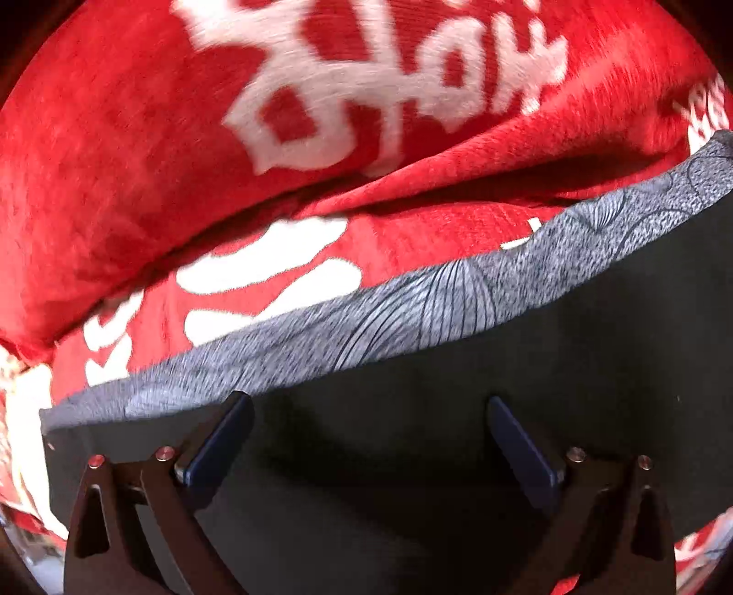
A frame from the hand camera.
<question>Need the camera-distance difference: point (206, 305) minus the black pants at (458, 412). (in millimeters)
Not visible? Then just say unknown.</question>
<answer>51 mm.</answer>
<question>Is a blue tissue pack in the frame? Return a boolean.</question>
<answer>False</answer>
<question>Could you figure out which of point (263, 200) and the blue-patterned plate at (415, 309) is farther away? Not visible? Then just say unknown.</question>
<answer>unknown</answer>
